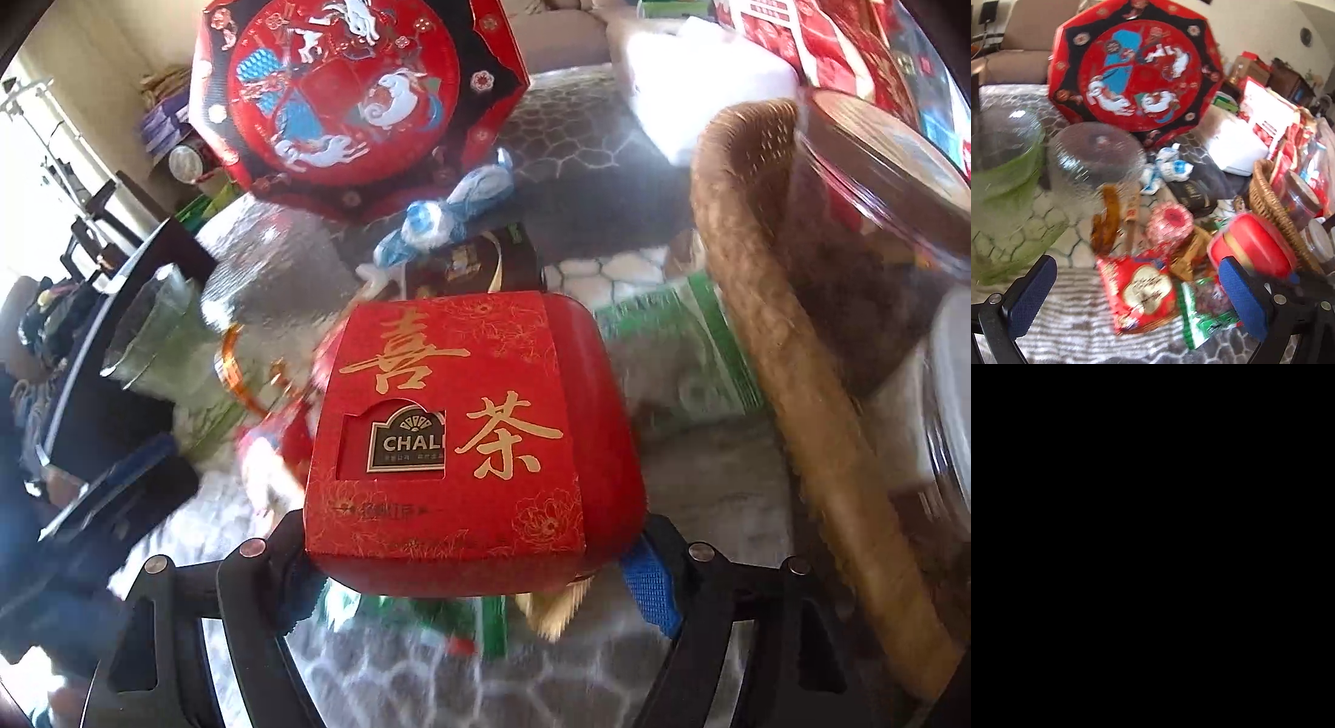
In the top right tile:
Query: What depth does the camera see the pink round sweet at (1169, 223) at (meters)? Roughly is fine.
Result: 0.19 m
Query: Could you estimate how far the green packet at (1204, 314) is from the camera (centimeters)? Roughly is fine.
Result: 17 cm
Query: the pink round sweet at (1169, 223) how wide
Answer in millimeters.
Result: 53 mm
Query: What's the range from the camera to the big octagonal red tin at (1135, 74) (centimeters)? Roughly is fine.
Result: 23 cm
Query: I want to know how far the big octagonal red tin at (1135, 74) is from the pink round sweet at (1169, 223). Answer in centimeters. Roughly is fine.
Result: 21 cm
